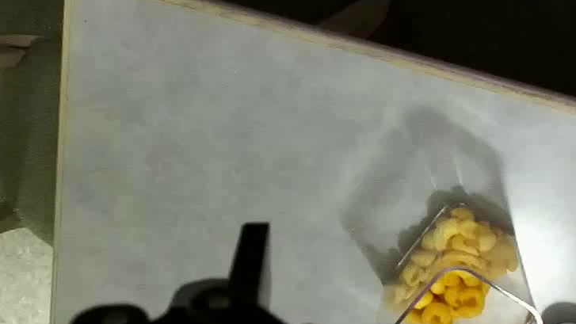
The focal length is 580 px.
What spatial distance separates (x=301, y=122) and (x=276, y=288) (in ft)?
0.730

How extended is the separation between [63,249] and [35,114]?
44.0 centimetres

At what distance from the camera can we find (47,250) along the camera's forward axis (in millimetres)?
1973

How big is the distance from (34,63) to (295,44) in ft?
2.271

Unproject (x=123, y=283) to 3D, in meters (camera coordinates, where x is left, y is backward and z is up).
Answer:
(0.221, -0.795, -0.164)

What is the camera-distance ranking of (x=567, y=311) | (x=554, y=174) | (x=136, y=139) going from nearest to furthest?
1. (x=554, y=174)
2. (x=567, y=311)
3. (x=136, y=139)

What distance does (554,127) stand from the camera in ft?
1.869

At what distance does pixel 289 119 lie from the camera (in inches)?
25.47

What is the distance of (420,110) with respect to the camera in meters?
0.603

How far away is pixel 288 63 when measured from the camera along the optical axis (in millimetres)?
627

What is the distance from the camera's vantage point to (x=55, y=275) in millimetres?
824

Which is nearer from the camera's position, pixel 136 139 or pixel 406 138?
pixel 406 138

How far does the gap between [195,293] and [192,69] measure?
0.563 metres

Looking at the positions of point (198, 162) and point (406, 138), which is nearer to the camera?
point (406, 138)

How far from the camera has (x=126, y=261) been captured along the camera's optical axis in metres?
0.781

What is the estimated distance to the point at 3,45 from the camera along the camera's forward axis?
110.0 cm

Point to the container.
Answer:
[503,291]

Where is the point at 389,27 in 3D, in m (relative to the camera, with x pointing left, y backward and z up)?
(-0.239, -1.359, 0.315)
